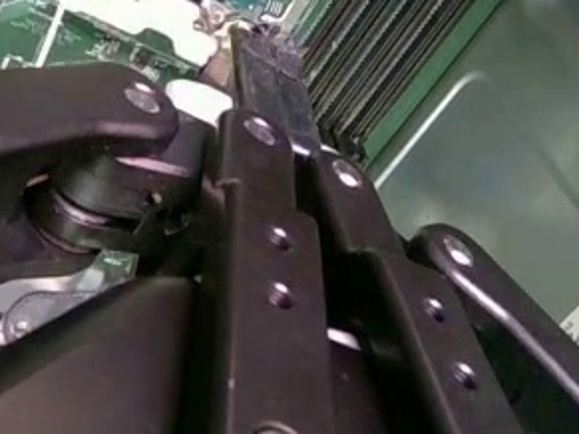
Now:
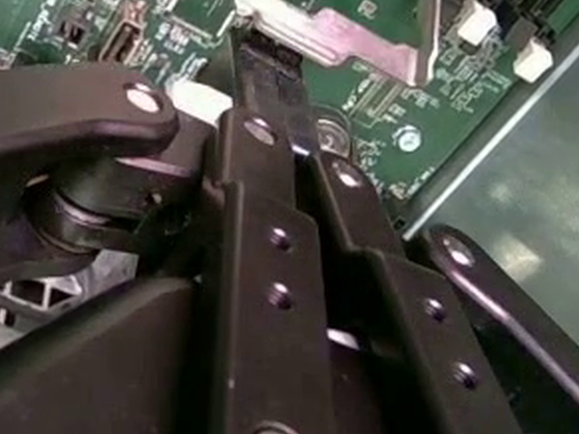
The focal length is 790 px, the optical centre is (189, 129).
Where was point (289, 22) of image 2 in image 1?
hidden
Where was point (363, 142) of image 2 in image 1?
hidden
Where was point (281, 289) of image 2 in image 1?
on the gripper
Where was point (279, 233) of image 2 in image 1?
on the gripper
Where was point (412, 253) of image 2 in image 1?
on the gripper
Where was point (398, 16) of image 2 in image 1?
hidden
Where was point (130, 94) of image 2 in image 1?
on the gripper
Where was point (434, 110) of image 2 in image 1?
hidden
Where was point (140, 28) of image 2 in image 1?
hidden
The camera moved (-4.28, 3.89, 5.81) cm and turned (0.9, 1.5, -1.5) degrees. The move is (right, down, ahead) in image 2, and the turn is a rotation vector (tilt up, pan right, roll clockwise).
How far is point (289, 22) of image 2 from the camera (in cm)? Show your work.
Same point in image 1: hidden, so can't triangulate
Depth by eye ≈ 16.4 cm
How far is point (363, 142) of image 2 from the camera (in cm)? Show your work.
Same point in image 1: hidden, so can't triangulate
Depth by eye ≈ 23.0 cm
